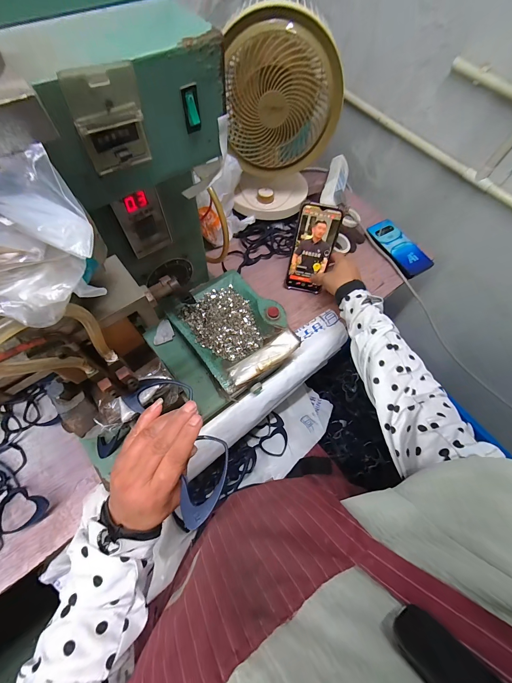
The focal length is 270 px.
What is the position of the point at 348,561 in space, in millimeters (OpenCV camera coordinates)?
(74, 175, 215)

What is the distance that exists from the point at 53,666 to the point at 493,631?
0.33m

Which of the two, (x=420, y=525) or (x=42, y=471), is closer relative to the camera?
(x=420, y=525)

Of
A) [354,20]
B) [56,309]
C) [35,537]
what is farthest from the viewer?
[354,20]

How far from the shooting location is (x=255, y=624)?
0.20 meters

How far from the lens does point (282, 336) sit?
453mm

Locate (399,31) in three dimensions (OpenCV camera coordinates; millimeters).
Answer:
(328, -708, 616)

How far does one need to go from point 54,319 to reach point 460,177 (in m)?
0.89

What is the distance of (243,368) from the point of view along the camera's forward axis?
42.5cm

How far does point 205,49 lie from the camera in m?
0.19

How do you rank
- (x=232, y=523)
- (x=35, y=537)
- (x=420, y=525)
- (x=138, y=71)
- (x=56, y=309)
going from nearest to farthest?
(x=56, y=309) < (x=138, y=71) < (x=420, y=525) < (x=232, y=523) < (x=35, y=537)

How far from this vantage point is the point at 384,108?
73.1 cm

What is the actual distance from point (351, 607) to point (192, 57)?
0.40 meters

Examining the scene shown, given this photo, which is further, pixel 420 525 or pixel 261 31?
pixel 261 31

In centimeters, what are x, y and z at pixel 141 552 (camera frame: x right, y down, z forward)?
(-11.1, 20.5, 26.3)

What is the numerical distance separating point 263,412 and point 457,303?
80.7cm

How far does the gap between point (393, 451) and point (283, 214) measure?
497mm

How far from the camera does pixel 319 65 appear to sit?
412 millimetres

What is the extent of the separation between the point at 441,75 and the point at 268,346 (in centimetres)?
72.7

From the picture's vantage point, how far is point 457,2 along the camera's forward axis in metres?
0.52

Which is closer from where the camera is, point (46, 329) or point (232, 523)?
point (46, 329)

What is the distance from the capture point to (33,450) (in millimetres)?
424

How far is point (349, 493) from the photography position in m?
0.45
